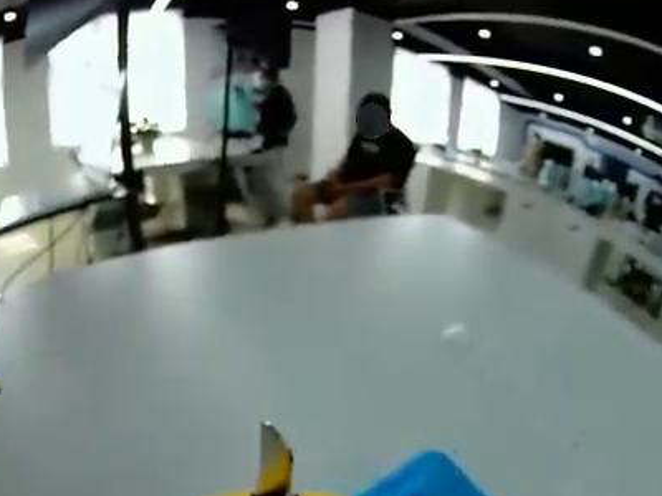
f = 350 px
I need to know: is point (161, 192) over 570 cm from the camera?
No

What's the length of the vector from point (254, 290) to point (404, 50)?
Approx. 446 cm

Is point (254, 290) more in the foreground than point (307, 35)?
Yes

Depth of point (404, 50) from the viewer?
Approx. 393 cm

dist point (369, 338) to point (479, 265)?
Approx. 42 cm

